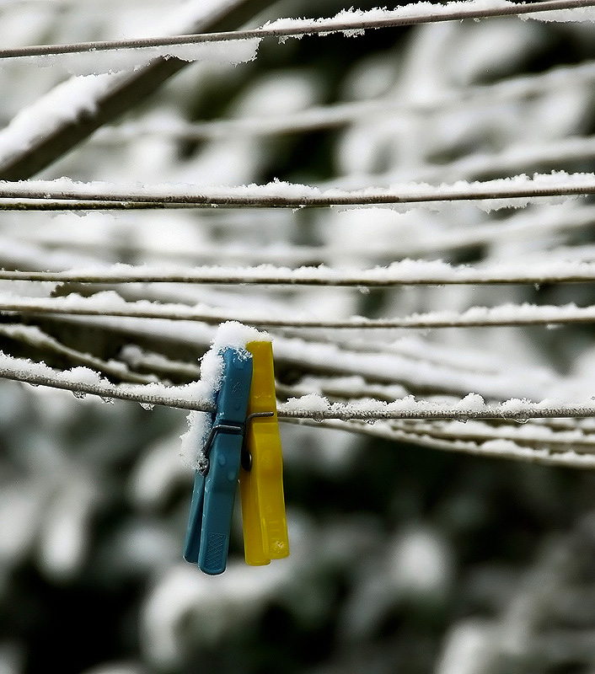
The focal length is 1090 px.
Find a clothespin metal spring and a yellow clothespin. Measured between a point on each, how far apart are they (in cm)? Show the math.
Clothespin metal spring: at (244, 446), depth ≈ 36.0 cm
Yellow clothespin: at (263, 466), depth ≈ 35.0 cm
Offset in the image plane ≈ 0.8 cm
Depth offset = 36.0 − 35.0 = 1.0 cm
Distance = √(offset in the image plane² + depth offset²) = √(0.8² + 1.0²) = 1.3 cm
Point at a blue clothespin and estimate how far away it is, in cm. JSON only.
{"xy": [219, 469], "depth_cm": 34.9}
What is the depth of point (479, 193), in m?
0.373
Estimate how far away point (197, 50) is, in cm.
38.1
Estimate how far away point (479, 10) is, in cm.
36.2
